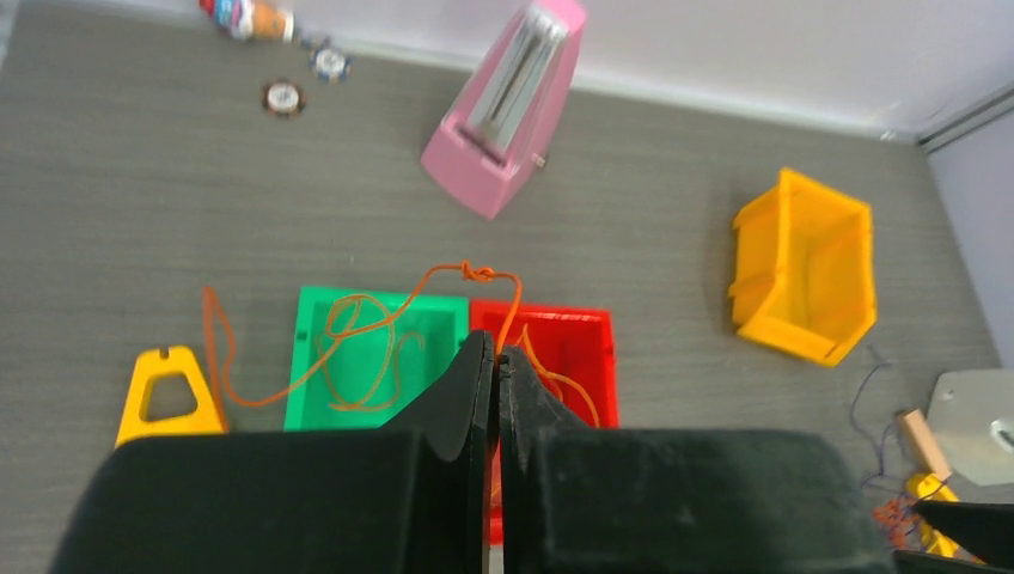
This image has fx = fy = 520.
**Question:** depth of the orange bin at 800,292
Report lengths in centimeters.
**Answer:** 60.1

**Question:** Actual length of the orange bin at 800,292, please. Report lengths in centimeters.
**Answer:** 18.9

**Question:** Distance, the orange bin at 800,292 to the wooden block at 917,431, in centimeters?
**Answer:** 19.7

